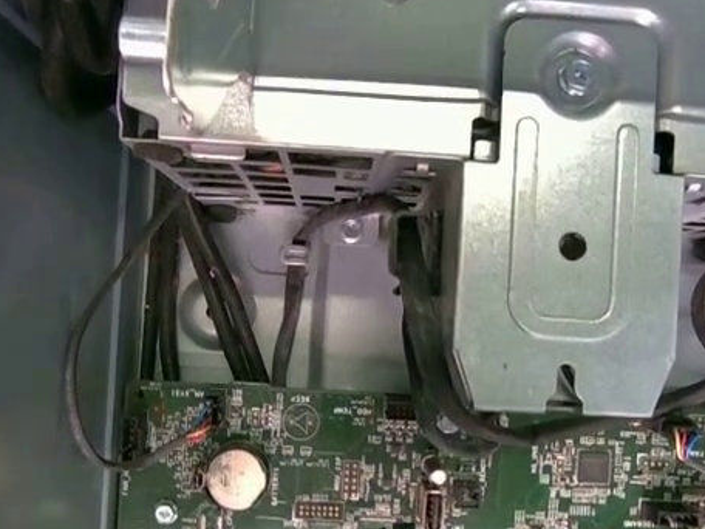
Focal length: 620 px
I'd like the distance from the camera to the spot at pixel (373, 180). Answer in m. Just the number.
0.162

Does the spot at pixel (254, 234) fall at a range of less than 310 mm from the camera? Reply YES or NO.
YES.

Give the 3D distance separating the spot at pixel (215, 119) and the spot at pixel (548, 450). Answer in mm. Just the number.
156

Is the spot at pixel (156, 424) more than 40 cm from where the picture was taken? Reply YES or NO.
NO.

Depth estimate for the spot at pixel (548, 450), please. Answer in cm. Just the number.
20.9

